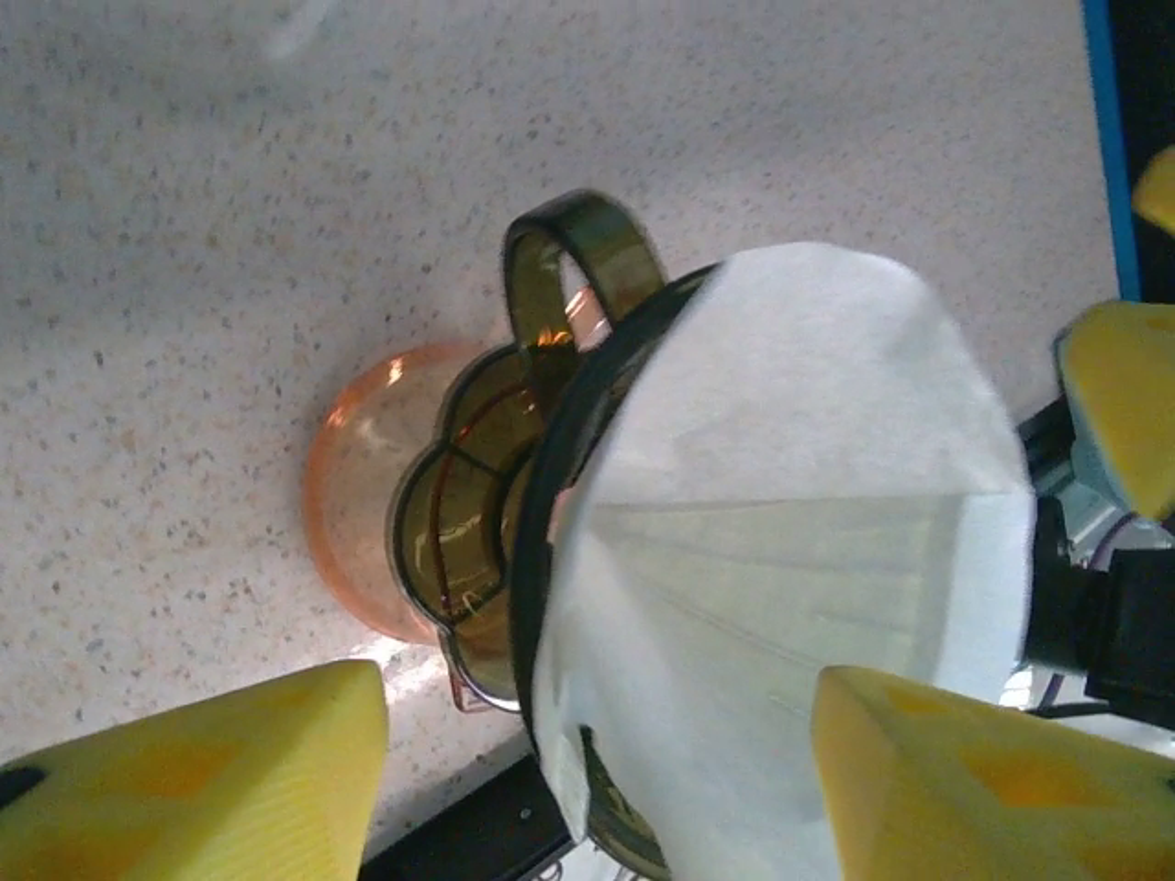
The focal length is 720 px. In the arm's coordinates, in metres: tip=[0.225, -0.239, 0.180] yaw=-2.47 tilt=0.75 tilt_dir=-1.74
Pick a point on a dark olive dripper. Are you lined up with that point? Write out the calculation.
Dark olive dripper: pixel (478, 531)
Where the gripper would land if it went straight down: (574, 689)
Offset right in the picture ≈ 0.019 m (measured in the arm's xy plane; from this camera angle, the point appears left of the landing spot)
Offset up in the picture ≈ 0.013 m
Picture right, in the arm's axes = (cos(yaw), sin(yaw)) = (cos(-2.47), sin(-2.47)) = (-0.783, -0.622)
Picture up, in the arm's axes = (-sin(yaw), cos(yaw)) = (0.622, -0.783)
Move = offset right · picture right + offset up · picture up = 0.019 · (-0.783, -0.622) + 0.013 · (0.622, -0.783) = (-0.007, -0.022) m
Goal = tip + move = (0.225, -0.239) + (-0.007, -0.022) = (0.218, -0.261) m
Length of the move = √((-0.007)² + (-0.022)²) = 0.023 m
Lined up (within 0.02 m)? 0.023 ≥ 0.02, so no
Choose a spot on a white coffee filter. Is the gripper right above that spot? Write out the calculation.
White coffee filter: pixel (808, 531)
Where the gripper would land if it went straight down: (574, 689)
Offset right in the picture ≈ 0.070 m
Offset up in the picture ≈ 0.014 m
Picture right, in the arm's axes = (cos(yaw), sin(yaw)) = (cos(-2.47), sin(-2.47)) = (-0.783, -0.622)
Picture up, in the arm's axes = (-sin(yaw), cos(yaw)) = (0.622, -0.783)
Move = offset right · picture right + offset up · picture up = 0.070 · (-0.783, -0.622) + 0.014 · (0.622, -0.783) = (-0.046, -0.055) m
Goal = tip + move = (0.225, -0.239) + (-0.046, -0.055) = (0.179, -0.294) m
Length of the move = √((-0.046)² + (-0.055)²) = 0.072 m
Lined up (within 0.02 m)? 0.072 ≥ 0.02, so no
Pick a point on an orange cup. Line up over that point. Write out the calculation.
Orange cup: pixel (349, 498)
Where the gripper would land if it went straight down: (574, 689)
Offset right in the picture ≈ 0.013 m (measured in the arm's xy plane; from this camera angle, the point appears left of the landing spot)
Offset up in the picture ≈ 0.015 m
Picture right, in the arm's axes = (cos(yaw), sin(yaw)) = (cos(-2.47), sin(-2.47)) = (-0.783, -0.622)
Picture up, in the arm's axes = (-sin(yaw), cos(yaw)) = (0.622, -0.783)
Move = offset right · picture right + offset up · picture up = 0.013 · (-0.783, -0.622) + 0.015 · (0.622, -0.783) = (-0.001, -0.020) m
Goal = tip + move = (0.225, -0.239) + (-0.001, -0.020) = (0.224, -0.259) m
Length of the move = √((-0.001)² + (-0.020)²) = 0.02002 m
Lined up to begin with (within 0.02 m)? 0.02002 ≥ 0.02, so no
